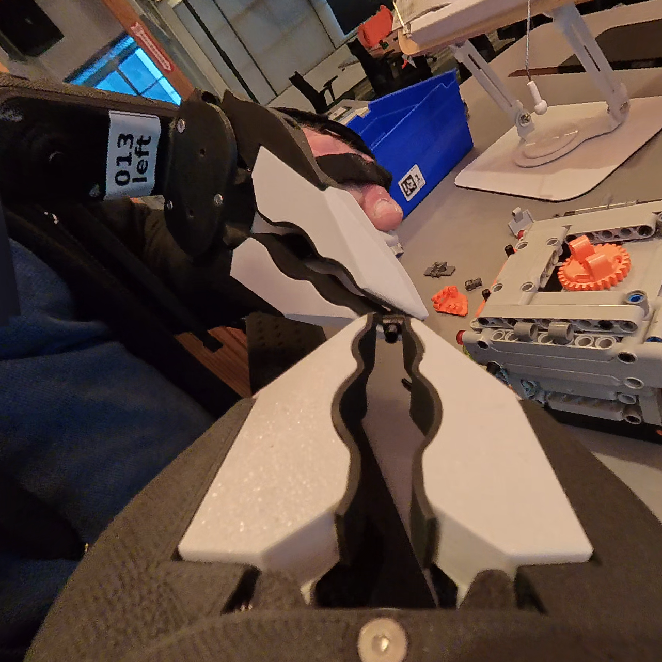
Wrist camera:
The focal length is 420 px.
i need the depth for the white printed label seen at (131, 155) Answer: It's roughly 21.5 cm from the lens.
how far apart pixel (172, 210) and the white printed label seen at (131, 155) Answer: Close to 3.1 cm.
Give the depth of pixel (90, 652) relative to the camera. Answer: The camera is 5.4 cm from pixel (90, 652).
